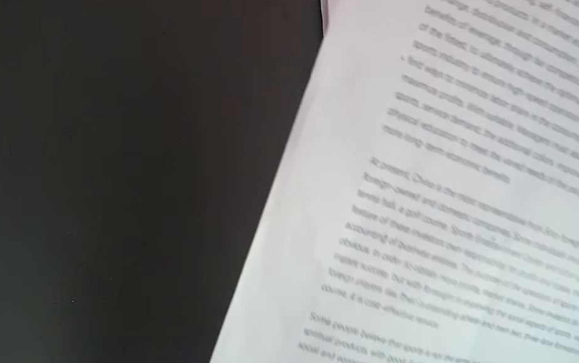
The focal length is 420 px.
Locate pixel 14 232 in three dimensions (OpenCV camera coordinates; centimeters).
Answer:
(-13.3, 2.2, 19.7)

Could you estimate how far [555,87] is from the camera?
0.552ft

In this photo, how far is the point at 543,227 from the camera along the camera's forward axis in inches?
7.21

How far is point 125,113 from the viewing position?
23.5 centimetres

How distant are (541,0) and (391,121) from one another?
0.071 meters

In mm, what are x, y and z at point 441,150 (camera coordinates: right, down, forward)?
(59, -12, 165)

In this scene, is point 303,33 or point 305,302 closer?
point 305,302

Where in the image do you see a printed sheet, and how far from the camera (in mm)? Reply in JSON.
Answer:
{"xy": [459, 199], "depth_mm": 172}

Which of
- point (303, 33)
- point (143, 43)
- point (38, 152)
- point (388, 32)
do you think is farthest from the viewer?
point (303, 33)

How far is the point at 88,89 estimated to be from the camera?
221mm

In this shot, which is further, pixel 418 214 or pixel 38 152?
pixel 38 152

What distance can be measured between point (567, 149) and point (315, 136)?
106 mm

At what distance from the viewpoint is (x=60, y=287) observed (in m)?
0.212

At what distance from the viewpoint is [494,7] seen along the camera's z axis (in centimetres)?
15.6

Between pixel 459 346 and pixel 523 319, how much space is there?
0.100ft

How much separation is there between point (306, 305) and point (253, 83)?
182 millimetres

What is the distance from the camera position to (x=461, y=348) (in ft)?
0.617

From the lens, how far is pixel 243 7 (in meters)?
0.299
